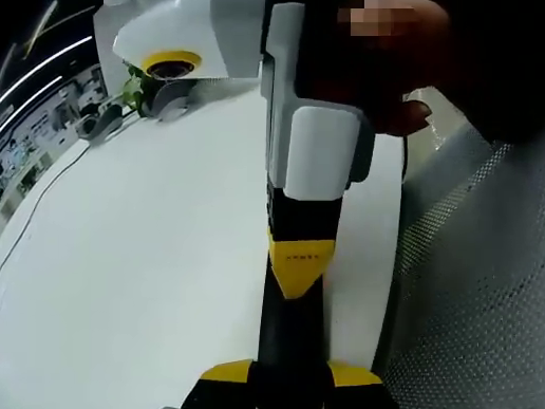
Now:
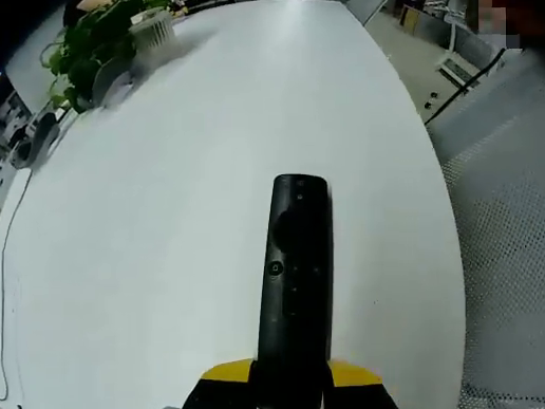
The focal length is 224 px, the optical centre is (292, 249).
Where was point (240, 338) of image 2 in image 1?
[151, 297]
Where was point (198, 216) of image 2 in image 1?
[172, 212]
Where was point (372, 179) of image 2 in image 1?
hidden
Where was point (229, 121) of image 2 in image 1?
[228, 155]
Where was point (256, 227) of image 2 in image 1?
[201, 228]
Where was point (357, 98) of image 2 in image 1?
hidden
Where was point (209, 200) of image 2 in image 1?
[184, 204]
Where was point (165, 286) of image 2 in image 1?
[130, 249]
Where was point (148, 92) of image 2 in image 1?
[191, 119]
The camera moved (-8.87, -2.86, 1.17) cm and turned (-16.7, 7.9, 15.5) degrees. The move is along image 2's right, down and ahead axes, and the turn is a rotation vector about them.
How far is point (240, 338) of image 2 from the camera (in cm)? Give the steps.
Same point in image 1: (151, 297)
Lens distortion: too large to triangulate
Depth by eye ≈ 12.8 cm
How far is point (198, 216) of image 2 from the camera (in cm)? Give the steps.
Same point in image 1: (172, 212)
Lens distortion: too large to triangulate
Depth by eye ≈ 15.5 cm
